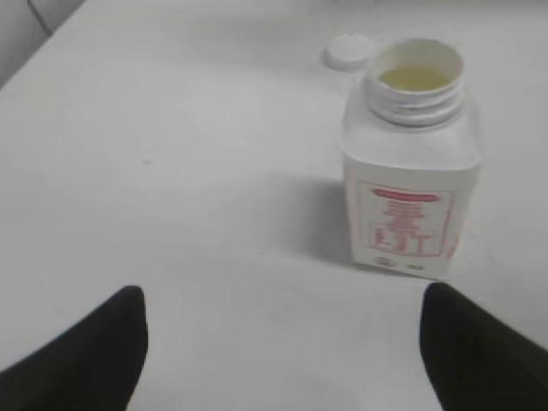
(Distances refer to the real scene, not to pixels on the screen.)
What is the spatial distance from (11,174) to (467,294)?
324 millimetres

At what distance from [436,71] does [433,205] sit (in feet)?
0.184

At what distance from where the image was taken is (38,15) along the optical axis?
0.474m

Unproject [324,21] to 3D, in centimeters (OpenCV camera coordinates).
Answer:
(4.8, -15.9, 39.6)

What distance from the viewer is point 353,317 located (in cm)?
22.3

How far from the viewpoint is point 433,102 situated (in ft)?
0.516

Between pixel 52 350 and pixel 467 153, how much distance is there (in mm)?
151

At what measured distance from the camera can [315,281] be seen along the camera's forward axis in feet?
0.780

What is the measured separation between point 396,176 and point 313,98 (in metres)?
0.176

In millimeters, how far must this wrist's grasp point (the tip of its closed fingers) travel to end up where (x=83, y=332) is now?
52

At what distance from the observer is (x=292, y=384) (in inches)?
8.18

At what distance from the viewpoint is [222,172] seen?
0.299 metres

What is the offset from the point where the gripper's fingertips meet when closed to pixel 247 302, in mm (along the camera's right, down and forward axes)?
(-17, 27, 116)

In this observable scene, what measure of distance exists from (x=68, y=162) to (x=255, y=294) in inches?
7.38

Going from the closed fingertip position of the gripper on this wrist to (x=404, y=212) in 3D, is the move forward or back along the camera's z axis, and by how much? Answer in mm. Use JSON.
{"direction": "forward", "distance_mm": 70}

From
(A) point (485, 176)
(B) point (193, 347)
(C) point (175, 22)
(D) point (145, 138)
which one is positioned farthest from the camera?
(C) point (175, 22)

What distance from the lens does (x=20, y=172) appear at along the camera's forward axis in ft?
1.061

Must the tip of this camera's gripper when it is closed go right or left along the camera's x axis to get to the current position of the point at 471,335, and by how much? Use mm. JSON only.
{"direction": "right", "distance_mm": 40}

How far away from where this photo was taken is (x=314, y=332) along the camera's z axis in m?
0.221

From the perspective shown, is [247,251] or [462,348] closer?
[462,348]

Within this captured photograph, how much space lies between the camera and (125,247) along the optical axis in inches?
10.61

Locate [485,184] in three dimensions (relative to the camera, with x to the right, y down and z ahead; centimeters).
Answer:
(13.2, -0.5, 26.6)

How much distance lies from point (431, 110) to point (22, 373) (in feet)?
0.485

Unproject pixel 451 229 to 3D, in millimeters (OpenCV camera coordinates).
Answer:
(81, 17, 193)

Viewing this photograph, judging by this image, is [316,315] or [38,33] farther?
[38,33]

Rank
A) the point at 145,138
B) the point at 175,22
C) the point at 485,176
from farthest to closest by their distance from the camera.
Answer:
the point at 175,22 > the point at 145,138 > the point at 485,176
